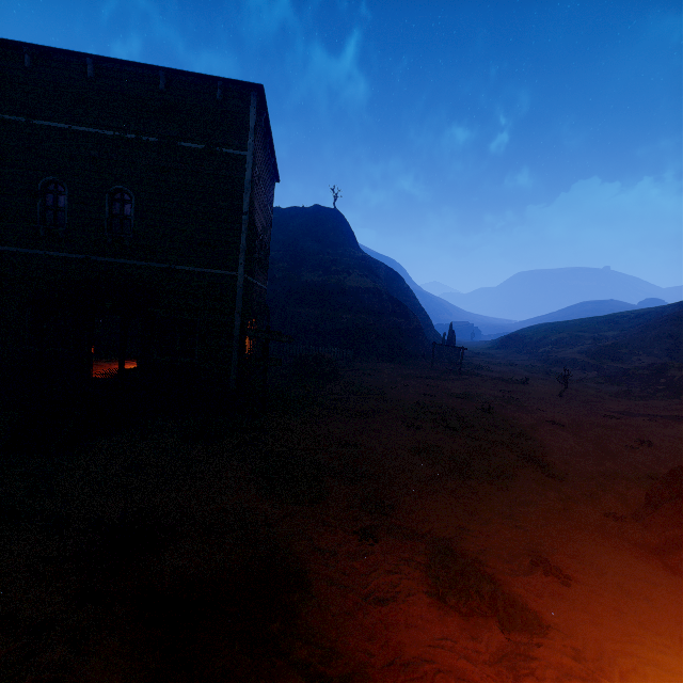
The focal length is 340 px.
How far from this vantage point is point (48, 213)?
1116cm

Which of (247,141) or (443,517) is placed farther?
(247,141)

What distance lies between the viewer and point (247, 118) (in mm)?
11375

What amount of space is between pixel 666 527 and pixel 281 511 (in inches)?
306

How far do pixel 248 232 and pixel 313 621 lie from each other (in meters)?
11.2

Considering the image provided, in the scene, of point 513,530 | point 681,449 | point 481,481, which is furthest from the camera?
point 681,449

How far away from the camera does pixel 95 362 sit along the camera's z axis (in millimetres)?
14219

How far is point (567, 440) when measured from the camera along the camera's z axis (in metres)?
13.4

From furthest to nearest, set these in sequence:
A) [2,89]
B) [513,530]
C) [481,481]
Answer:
[2,89], [481,481], [513,530]

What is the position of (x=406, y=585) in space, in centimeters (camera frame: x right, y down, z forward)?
(100, 379, 531)

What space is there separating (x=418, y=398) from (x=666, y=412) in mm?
13736

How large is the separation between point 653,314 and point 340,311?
46.3 m

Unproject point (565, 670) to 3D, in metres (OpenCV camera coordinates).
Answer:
(2.77, 4.08, 4.23)

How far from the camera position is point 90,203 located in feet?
36.3

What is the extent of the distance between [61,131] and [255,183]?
6.03m

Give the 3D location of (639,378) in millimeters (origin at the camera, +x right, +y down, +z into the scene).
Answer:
(24211, 2988, 27719)

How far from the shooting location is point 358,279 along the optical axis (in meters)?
40.0

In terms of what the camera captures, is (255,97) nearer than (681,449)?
Yes

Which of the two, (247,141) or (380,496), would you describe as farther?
(247,141)

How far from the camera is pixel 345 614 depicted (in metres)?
4.70

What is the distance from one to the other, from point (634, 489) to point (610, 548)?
4.04 metres

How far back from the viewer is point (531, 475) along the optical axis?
9.84m

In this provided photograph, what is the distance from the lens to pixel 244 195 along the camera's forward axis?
11578 mm
